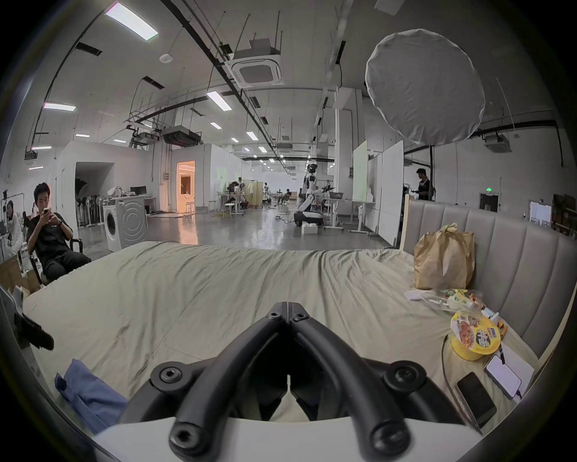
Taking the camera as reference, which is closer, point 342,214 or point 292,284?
point 292,284

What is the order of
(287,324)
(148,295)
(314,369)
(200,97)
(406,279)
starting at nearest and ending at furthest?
(314,369)
(287,324)
(148,295)
(406,279)
(200,97)

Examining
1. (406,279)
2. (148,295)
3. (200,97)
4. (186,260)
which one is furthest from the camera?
(200,97)

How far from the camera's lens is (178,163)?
6.24 metres

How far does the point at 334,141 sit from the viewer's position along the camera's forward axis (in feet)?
19.02

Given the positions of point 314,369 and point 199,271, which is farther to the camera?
point 199,271

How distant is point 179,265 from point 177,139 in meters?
7.10

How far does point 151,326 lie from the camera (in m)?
0.32

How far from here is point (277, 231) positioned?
3.84m

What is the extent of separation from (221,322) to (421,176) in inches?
183.38

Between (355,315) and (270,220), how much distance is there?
4596mm

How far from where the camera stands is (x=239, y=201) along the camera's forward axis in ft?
21.06

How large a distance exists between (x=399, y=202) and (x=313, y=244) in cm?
158.0

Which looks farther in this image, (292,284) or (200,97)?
(200,97)

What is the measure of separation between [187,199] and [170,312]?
7.83m

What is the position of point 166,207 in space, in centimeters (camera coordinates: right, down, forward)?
(-539.7, -107.4, 624.7)

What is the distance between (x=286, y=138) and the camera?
23.984 ft

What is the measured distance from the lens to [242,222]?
15.446ft

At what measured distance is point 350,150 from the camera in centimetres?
533.0

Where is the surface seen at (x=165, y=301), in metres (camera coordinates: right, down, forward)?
(-0.407, 0.233, 0.439)

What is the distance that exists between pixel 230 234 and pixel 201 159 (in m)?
4.89

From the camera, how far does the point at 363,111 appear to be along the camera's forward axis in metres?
5.38

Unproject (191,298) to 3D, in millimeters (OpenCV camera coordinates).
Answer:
(-325, 225, 486)
